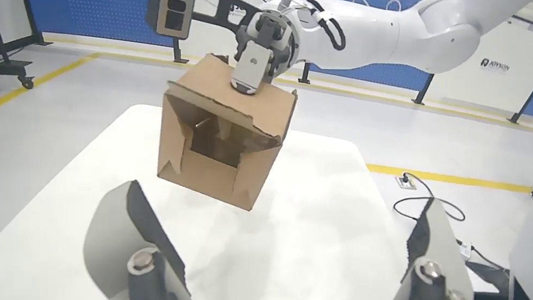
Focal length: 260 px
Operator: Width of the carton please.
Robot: Measured across, the carton comes to 7.9 cm.
